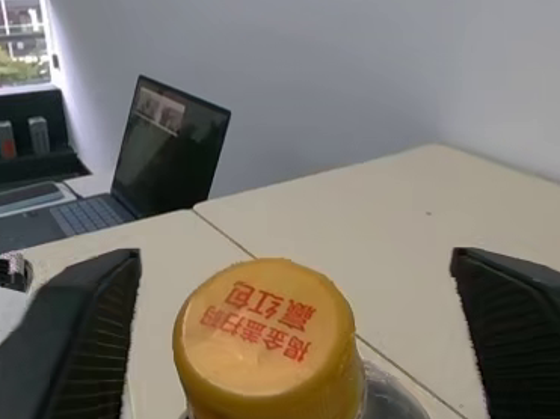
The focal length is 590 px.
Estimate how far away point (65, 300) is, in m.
0.07
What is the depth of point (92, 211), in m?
0.89
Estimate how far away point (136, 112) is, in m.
0.91
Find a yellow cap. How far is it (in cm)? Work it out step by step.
Position in the image: (264, 350)
Opposite edges: (180, 378), (355, 352)
Apparent size = sqrt((355 - 180)**2 + (378 - 352)**2) = 177 px
Actual size ~ 2.4 cm
Depth = focal length * actual size / apparent size = 590 * 2.4 / 177 = 8.0 cm
